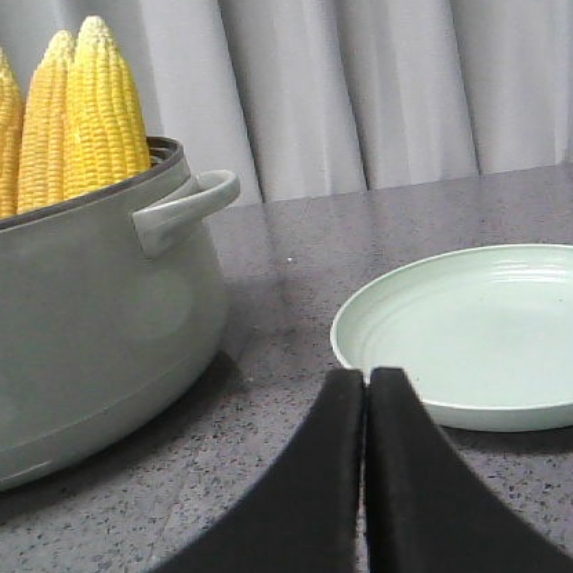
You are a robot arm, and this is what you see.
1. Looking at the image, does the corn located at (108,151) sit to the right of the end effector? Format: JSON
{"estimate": false}
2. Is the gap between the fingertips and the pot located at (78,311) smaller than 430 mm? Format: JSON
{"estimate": true}
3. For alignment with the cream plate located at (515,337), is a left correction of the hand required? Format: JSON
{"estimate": false}
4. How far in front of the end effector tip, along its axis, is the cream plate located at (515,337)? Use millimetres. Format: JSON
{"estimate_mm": 250}
